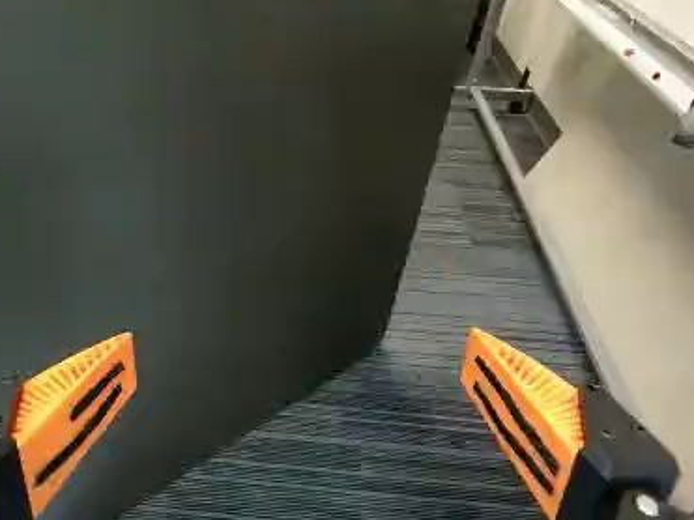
Prompt: Is it more than 50 centimetres from the camera to the spot at (414, 433)?
Response: yes

Prompt: Tell me the distance from the viewpoint to the spot at (85, 38). Say it as you would aloud.
Response: thirty-four centimetres

Prompt: Okay, the spot at (509, 277) versus the spot at (307, 105): which one's closer to the camera?
Response: the spot at (307, 105)

Prompt: I'm trying to tell which is farther from the camera, the spot at (423, 397) or the spot at (240, 38).
Response: the spot at (423, 397)

Prompt: Does the spot at (94, 88) fall at a range of less than 80 centimetres from the camera?
Response: yes

Prompt: How far is the spot at (423, 397) to the spot at (509, 277)? Say it as you would aloud.
Response: fifty-three centimetres

